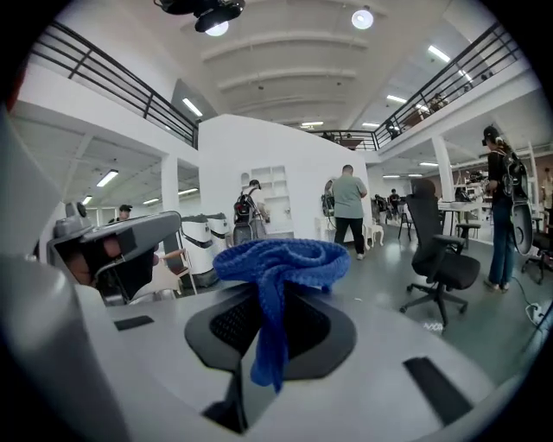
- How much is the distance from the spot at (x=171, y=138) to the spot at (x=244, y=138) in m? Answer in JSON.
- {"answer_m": 1.57}
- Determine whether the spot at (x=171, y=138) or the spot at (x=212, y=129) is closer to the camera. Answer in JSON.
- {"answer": "spot at (x=171, y=138)"}
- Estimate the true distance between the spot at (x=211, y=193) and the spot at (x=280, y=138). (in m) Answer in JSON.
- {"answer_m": 1.97}
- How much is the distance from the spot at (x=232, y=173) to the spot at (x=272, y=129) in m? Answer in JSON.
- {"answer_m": 1.37}
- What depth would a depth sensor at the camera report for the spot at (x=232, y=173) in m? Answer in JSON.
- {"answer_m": 2.66}
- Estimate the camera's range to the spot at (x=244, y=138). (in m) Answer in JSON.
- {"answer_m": 2.66}
